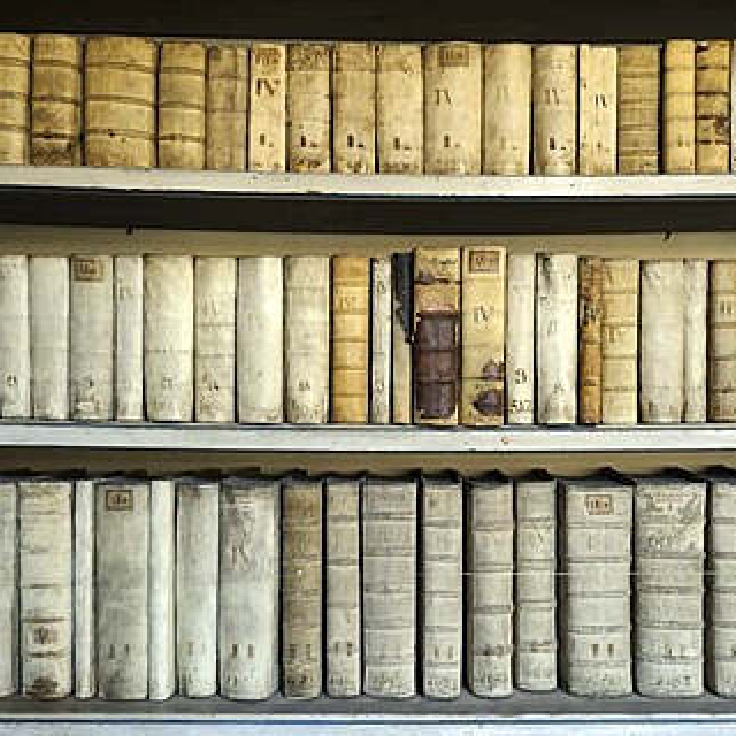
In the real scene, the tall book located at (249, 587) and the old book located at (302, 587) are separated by 0.05 metres, point to point.
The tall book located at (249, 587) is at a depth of 1.43 metres.
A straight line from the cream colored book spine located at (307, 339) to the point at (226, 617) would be 0.29 metres long.
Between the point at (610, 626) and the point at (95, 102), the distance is 0.72 metres.
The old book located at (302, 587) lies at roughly 1.43 metres from the camera.
